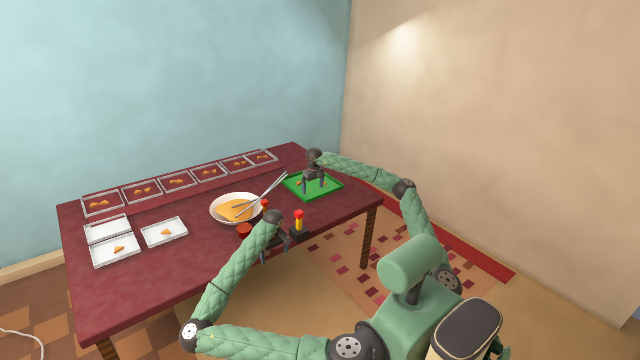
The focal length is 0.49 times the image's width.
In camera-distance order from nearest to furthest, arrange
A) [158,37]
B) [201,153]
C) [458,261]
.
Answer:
[158,37] < [458,261] < [201,153]

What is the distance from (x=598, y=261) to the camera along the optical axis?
230.7cm

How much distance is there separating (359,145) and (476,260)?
1815 millimetres

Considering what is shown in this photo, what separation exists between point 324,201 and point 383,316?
1.354 m

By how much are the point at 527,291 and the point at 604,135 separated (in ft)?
4.292

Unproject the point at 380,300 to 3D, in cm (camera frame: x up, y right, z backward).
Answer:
(-91.7, 46.0, -244.3)

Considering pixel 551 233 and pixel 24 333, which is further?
pixel 551 233

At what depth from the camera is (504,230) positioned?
9.166ft

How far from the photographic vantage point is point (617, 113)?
1.997m

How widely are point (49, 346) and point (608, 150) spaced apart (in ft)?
12.460

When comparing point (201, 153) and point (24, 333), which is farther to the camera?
point (201, 153)

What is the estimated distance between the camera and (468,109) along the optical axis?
2734 mm

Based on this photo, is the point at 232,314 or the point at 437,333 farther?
the point at 232,314

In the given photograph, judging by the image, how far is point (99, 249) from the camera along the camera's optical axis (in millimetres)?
1775

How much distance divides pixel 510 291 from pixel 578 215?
2.531 feet

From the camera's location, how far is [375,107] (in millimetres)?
3554

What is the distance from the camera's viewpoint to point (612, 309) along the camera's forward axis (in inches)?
91.53

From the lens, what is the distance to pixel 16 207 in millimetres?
2339

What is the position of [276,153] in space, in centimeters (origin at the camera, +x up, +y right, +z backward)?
(24.1, -39.5, -291.6)

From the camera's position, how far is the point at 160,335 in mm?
2131

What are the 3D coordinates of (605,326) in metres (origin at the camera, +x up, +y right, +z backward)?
(-1.072, 2.089, -2.349)

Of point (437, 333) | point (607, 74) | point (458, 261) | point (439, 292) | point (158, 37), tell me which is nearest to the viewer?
point (437, 333)

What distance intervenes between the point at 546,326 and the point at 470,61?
2086 mm
